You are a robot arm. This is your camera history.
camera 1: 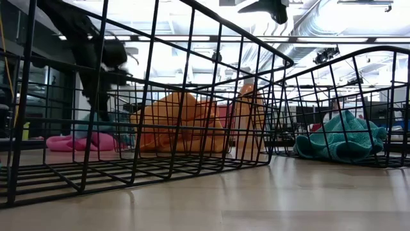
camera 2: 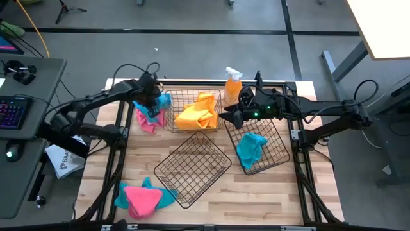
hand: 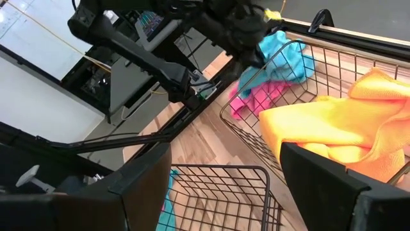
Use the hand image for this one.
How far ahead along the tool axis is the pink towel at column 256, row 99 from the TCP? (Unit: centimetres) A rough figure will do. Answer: 41 cm
